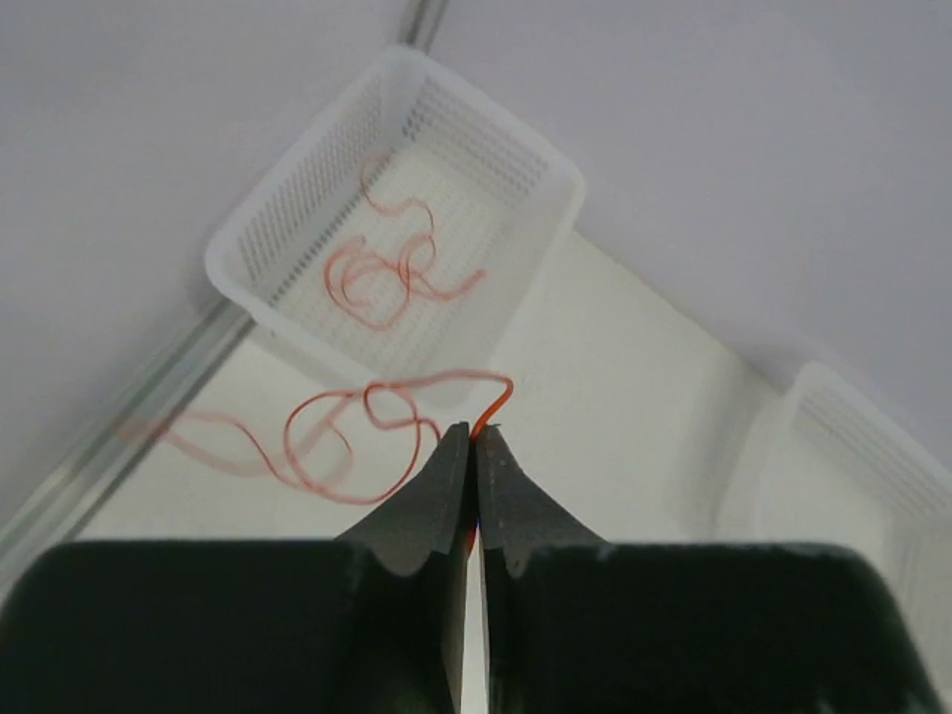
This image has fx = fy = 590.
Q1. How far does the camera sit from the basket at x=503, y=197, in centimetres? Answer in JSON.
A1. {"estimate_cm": 70.8}

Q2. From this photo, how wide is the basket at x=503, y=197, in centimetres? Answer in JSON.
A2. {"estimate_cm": 26.2}

